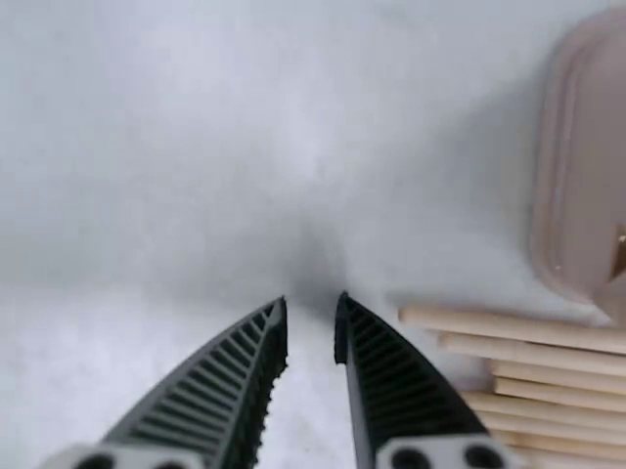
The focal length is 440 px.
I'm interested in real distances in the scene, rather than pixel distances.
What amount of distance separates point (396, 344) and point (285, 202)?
0.160 ft

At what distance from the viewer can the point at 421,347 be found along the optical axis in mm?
134

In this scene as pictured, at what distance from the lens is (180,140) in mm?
121

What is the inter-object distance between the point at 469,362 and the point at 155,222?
0.333ft

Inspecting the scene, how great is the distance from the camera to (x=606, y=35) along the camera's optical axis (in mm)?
109

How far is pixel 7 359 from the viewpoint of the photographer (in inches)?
5.49

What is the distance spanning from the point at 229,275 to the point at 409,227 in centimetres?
5.4

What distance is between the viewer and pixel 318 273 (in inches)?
5.06

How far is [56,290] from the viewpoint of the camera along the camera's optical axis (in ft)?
0.438

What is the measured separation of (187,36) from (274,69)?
2.4 cm

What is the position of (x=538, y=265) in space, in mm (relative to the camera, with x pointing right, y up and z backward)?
(63, -8, -124)

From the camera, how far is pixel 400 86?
4.57 inches

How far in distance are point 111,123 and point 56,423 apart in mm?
99

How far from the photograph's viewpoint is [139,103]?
119 mm

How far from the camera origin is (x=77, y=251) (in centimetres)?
13.0

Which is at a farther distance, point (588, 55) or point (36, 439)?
point (36, 439)

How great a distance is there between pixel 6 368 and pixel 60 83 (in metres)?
0.091

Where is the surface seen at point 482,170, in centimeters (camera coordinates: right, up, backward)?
(4.6, 1.8, -12.0)

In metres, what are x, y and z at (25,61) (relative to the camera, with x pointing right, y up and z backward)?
(-0.077, 0.047, -0.118)
